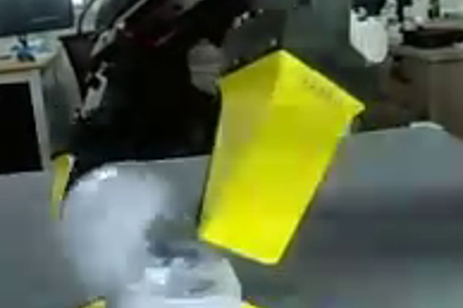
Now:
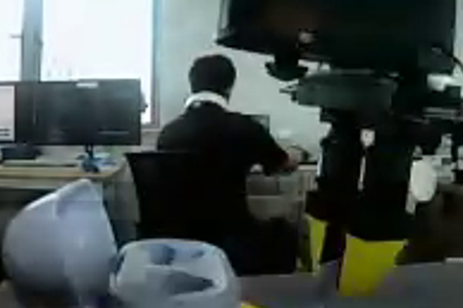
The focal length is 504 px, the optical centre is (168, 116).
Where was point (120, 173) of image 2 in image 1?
[57, 58]
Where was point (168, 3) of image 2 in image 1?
out of view
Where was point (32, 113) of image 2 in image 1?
out of view
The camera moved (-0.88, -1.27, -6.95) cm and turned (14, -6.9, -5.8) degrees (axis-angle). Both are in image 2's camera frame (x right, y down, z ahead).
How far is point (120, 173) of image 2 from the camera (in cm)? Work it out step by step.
In image 1: (57, 58)
Lens distortion: small
Without the rotation = (57, 58) rotated by (-14, 6.9, 5.8) degrees = (120, 174)
Shift in y = 174 − 173 = 1 px, too small to triangulate
Depth ≈ 241.5 cm
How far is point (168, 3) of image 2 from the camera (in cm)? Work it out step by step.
In image 1: out of view, so can't triangulate
Depth ≈ 295.2 cm
